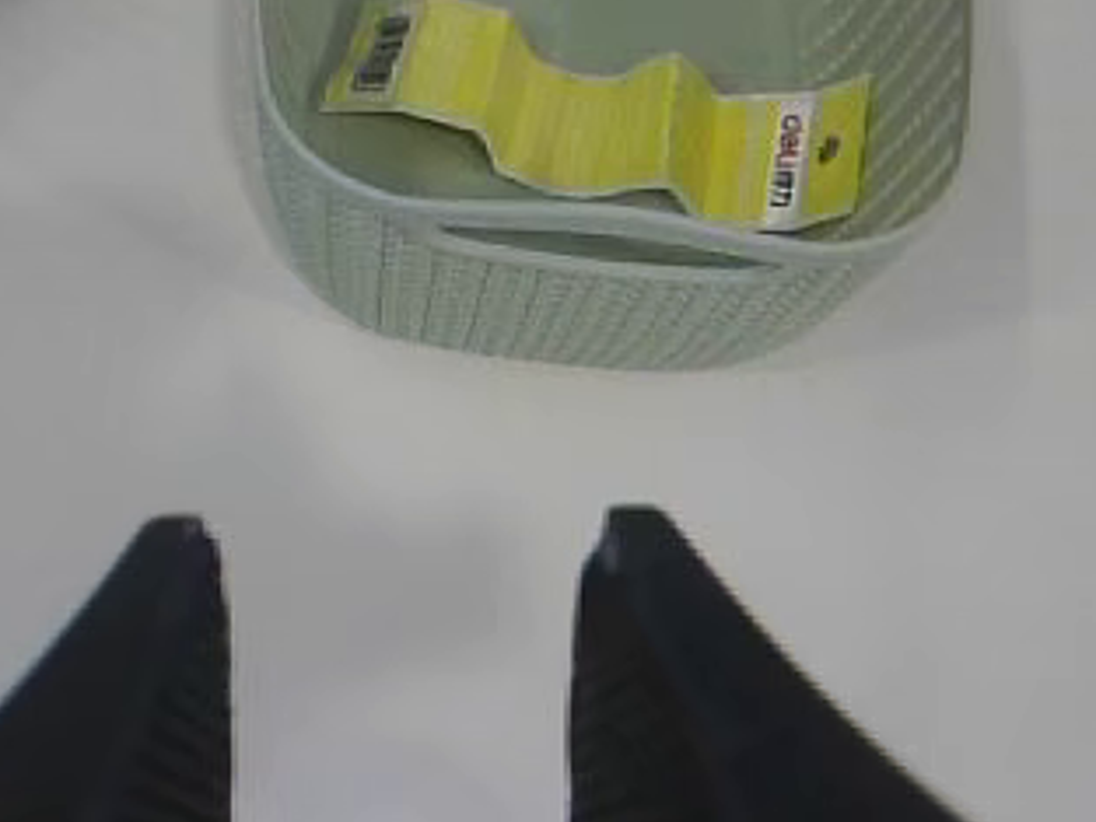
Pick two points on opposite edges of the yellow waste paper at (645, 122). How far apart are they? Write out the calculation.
Physical size ≈ 13.0 cm
Edge pixels: (345, 61), (860, 167)
Apparent size = √((860 - 345)² + (167 - 61)²) = 526 px
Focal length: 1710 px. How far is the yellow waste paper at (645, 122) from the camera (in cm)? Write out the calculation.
Depth = focal length · physical size / apparent size = 1710 · 13.0 / 526 = 42.3 cm
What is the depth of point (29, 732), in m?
0.088
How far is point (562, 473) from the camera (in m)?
0.401
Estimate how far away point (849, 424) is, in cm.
41.4
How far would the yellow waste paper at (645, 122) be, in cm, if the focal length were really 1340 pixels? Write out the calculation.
Depth = focal length · physical size / apparent size = 1340 · 13.0 / 526 = 33.1 cm
